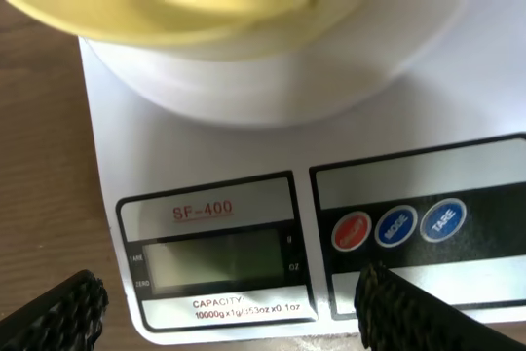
- gripper tip distance to the scale at (x=206, y=146): 0.048 m
